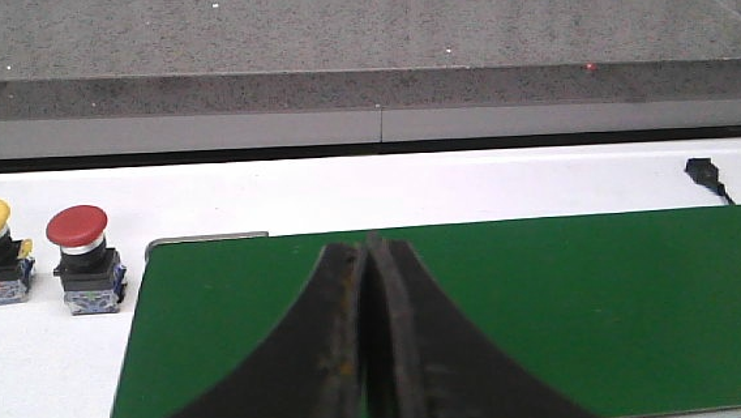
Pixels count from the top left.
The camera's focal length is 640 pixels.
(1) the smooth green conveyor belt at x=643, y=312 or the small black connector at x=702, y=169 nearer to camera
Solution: smooth green conveyor belt
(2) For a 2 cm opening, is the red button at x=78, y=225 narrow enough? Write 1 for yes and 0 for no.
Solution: 0
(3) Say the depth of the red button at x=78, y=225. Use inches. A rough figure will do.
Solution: 17
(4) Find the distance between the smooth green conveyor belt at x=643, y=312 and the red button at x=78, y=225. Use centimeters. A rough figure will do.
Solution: 36
